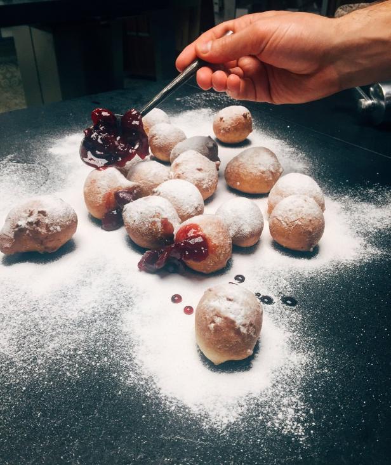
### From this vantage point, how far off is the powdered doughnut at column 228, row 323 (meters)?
Roughly 0.384 m.

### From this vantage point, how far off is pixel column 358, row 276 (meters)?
Roughly 0.454 m.

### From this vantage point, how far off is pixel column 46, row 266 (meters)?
Roughly 0.460 m.

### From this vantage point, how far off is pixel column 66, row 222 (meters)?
Roughly 0.463 m.

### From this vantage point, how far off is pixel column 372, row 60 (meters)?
Roughly 0.502 m.

